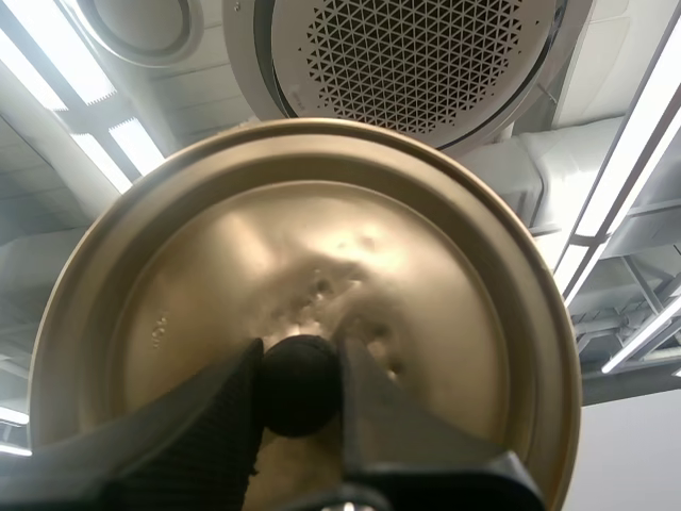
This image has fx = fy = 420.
Query: What is the depth value of point (65, 96)?
(a) 110cm
(b) 221cm
Result: a
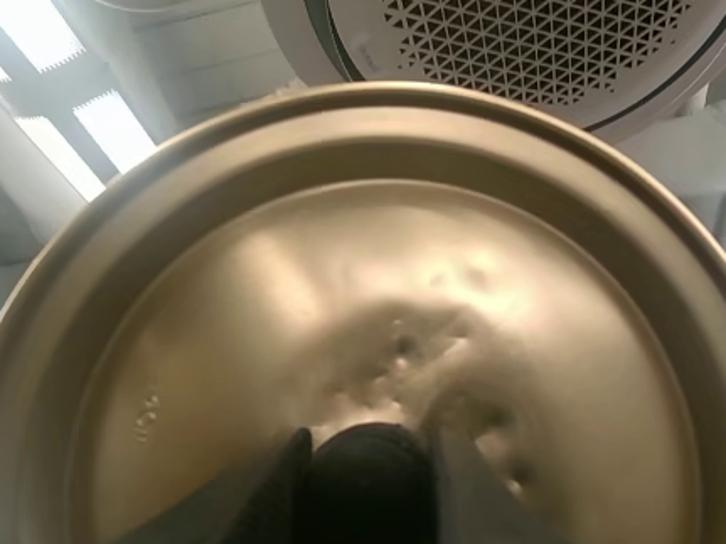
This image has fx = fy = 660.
Query: What is the depth value of point (339, 14)?
(a) 62cm
(b) 114cm
Result: b
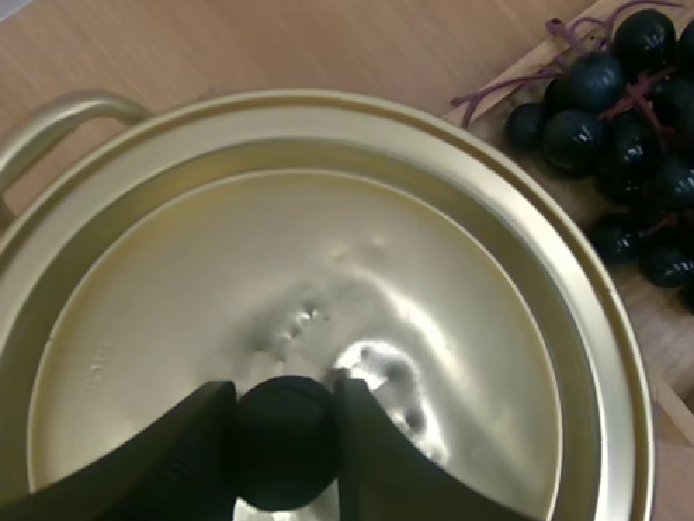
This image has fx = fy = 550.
Query: What is the depth value of the wooden tray at pixel (679, 389)?
(a) 22cm
(b) 40cm
(c) 12cm
Result: a
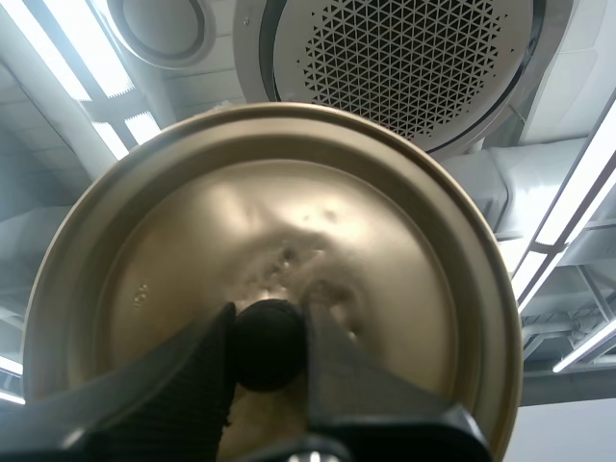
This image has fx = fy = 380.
Query: What is the depth value of point (501, 195)?
(a) 199cm
(b) 421cm
Result: a
